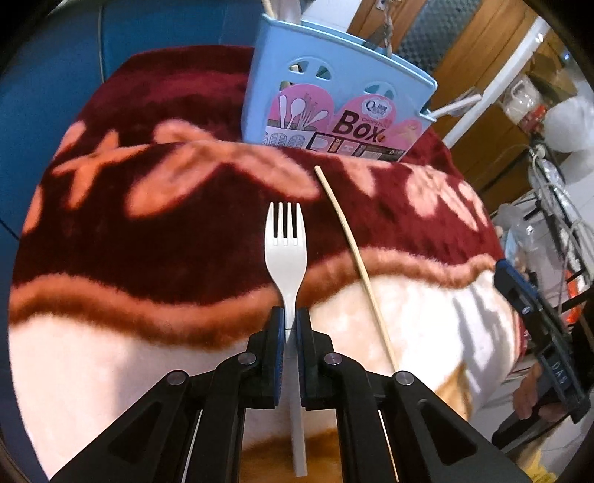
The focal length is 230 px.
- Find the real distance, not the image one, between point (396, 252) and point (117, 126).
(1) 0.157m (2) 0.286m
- 2
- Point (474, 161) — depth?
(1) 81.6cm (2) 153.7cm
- 1
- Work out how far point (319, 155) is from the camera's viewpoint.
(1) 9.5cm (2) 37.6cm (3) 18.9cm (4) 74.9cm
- 3
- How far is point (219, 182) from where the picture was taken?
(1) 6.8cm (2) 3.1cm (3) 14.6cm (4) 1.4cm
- 3
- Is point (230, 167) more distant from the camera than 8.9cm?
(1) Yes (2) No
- 1
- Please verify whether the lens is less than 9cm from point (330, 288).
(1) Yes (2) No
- 2
